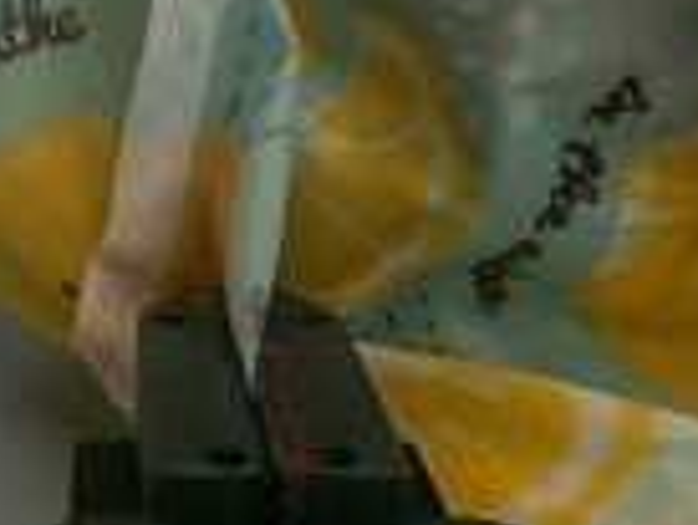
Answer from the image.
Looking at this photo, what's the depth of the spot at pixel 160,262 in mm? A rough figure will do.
95 mm
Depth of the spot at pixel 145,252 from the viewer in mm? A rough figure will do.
94 mm
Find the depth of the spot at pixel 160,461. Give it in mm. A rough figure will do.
75 mm
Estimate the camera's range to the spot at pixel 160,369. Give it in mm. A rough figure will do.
85 mm
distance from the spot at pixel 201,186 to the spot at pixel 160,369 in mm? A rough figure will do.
17 mm
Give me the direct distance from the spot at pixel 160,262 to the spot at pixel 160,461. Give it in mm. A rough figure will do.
25 mm
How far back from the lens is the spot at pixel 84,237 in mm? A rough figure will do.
95 mm
